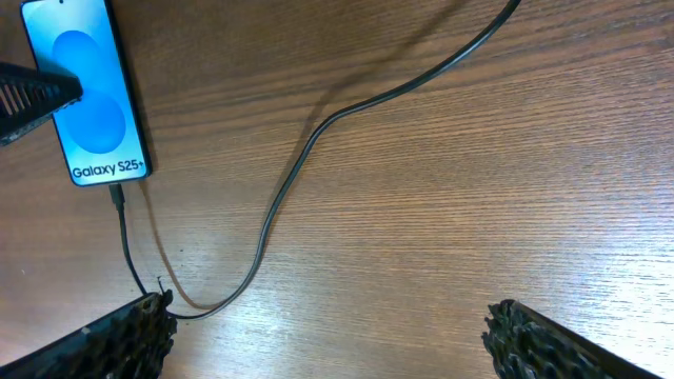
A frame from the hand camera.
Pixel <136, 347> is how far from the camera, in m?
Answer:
About 0.080 m.
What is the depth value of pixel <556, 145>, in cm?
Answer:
About 18.7 cm.
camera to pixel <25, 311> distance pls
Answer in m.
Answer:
About 0.486 m.
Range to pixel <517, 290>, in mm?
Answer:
About 213 mm.
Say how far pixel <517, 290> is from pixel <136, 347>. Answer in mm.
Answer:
About 211 mm.
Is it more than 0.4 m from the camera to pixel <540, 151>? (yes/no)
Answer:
No.
